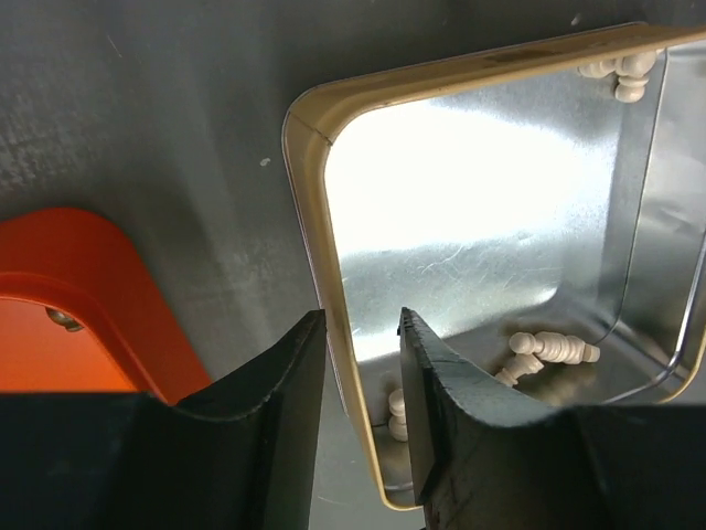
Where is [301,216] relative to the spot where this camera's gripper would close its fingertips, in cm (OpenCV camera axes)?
(-2.4, -3.8, 2.3)

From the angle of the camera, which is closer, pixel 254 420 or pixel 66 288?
pixel 254 420

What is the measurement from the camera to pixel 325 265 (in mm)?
130

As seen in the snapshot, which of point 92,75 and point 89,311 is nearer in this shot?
point 89,311

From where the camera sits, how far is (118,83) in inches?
5.48

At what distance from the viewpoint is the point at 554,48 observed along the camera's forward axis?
0.151 meters

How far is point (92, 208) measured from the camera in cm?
15.3

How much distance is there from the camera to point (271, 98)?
0.156 m

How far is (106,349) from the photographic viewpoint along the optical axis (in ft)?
0.382

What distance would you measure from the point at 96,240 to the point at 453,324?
6.62 inches

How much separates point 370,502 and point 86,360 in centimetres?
19.7

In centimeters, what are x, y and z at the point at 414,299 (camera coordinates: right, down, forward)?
(2.7, 1.7, 21.4)

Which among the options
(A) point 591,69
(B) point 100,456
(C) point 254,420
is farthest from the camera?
(A) point 591,69

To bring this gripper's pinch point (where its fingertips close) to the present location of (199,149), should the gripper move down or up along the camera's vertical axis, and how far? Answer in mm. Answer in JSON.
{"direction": "up", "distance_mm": 61}

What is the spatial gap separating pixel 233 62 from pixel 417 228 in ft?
0.329

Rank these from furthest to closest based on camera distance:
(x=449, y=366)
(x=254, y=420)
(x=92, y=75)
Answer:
1. (x=92, y=75)
2. (x=449, y=366)
3. (x=254, y=420)

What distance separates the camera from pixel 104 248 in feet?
0.447

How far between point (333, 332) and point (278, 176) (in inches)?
2.57

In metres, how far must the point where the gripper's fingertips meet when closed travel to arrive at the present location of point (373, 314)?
0.061

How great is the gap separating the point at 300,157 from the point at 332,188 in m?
0.049

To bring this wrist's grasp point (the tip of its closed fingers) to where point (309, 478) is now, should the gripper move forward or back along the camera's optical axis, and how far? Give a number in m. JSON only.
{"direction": "back", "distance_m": 0.055}

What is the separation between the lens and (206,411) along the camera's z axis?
6.7 cm

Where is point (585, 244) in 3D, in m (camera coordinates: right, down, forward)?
(0.124, -0.012, 0.234)

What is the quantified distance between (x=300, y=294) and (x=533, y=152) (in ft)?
0.410

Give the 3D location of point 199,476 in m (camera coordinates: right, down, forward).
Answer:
(-0.015, 0.020, 0.041)

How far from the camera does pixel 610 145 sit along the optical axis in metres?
0.210
